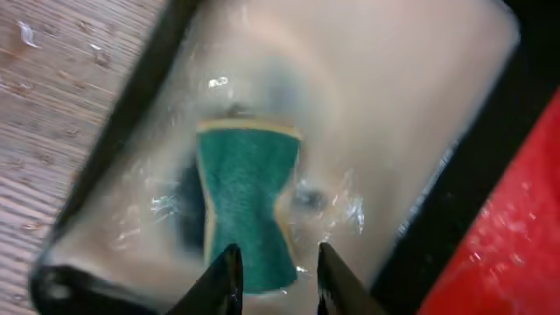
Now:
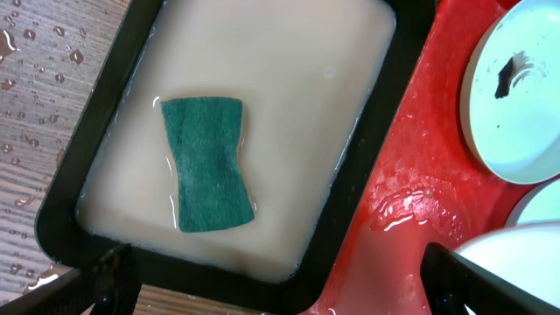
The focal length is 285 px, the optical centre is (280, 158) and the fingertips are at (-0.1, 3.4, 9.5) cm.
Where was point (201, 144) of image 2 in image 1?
[240, 191]
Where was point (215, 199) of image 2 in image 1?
[251, 257]
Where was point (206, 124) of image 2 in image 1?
[249, 166]
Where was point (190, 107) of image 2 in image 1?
[232, 142]
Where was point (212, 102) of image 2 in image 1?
[260, 139]
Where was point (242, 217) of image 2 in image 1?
[282, 279]
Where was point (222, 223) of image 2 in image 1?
[257, 284]
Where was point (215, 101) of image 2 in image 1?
[265, 137]
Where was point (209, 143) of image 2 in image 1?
[250, 190]
